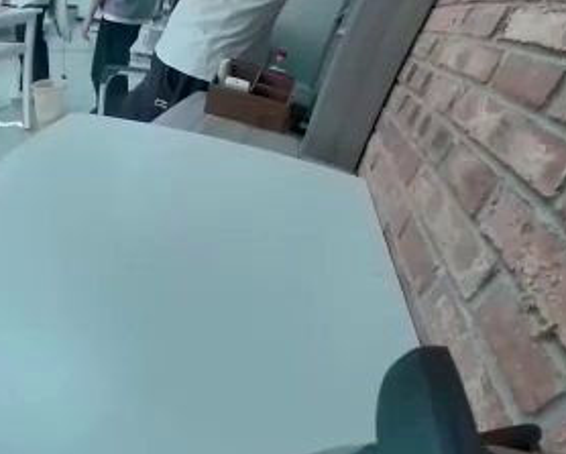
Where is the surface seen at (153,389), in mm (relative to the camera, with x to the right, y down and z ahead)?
(-109, 117, 232)

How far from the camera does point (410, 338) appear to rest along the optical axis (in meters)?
0.31

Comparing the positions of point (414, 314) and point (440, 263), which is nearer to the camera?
point (440, 263)

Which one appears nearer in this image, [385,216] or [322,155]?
[385,216]

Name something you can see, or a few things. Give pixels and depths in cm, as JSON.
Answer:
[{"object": "dark remote control", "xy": [428, 428], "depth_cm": 6.6}]

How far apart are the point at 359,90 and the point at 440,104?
11.44 inches

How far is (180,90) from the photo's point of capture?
0.99 meters

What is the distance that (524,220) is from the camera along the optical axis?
0.640 ft

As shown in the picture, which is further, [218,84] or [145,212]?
[218,84]

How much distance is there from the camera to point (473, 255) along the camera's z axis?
24.9cm

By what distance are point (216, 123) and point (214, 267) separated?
0.52 metres

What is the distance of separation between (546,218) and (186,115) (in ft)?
2.57

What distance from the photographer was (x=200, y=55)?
945mm

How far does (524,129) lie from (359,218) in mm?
320

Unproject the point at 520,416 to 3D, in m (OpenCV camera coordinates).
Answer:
(0.157, 0.132, 0.143)

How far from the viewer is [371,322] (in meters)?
0.32

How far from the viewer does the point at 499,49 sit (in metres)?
0.29

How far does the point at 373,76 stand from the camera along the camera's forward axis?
0.64 meters
